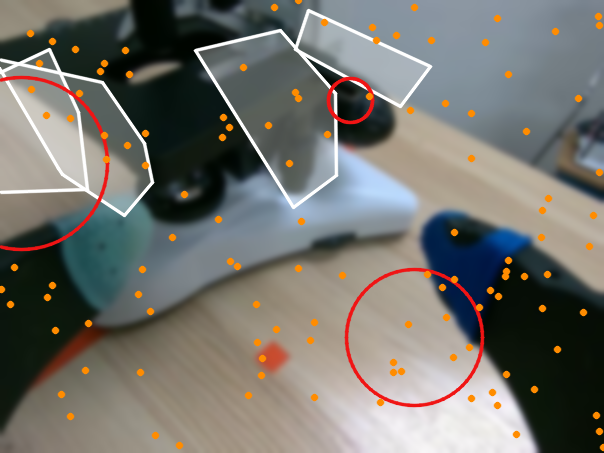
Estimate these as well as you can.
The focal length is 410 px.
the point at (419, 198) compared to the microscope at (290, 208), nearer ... The microscope at (290, 208)
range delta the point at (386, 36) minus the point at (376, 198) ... 85.2 cm
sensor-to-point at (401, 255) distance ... 39.3 cm
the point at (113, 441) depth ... 27.0 cm
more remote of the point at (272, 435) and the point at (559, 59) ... The point at (559, 59)
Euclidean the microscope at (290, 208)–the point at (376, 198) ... 8.4 cm
